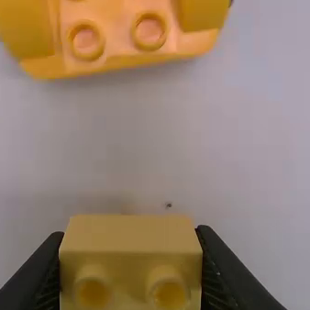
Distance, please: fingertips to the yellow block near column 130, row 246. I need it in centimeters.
1.6 cm

